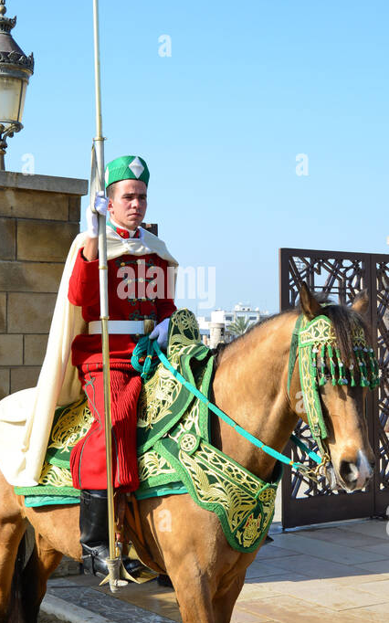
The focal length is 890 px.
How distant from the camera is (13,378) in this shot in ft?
22.7

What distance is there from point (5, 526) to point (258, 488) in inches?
65.3

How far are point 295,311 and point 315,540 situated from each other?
18.3 ft

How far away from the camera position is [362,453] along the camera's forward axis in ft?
9.93

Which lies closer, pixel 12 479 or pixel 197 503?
pixel 197 503

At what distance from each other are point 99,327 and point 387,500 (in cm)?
639

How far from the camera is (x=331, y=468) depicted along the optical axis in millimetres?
3182

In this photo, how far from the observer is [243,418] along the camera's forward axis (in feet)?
11.3

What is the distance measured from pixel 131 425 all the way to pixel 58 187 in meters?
3.86

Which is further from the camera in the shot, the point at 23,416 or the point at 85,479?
the point at 23,416

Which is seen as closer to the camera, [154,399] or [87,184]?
[154,399]

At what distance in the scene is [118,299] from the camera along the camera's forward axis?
3.82m

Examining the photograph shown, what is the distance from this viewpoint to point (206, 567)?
3336mm

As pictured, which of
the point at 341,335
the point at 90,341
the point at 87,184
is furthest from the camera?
the point at 87,184

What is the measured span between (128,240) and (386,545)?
544 cm

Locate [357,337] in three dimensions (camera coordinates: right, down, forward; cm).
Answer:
(58, 9, 318)

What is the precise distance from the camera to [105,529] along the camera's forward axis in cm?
365

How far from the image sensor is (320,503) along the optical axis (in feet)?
29.5

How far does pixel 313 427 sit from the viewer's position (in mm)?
3137

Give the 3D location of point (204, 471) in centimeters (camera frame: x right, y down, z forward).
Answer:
(4, 61, 338)

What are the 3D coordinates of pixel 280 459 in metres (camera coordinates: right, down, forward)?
(0.32, 0.55, 3.33)

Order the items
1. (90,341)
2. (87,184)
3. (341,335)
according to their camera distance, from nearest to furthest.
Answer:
(341,335)
(90,341)
(87,184)

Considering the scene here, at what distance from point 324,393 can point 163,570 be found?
3.79 feet
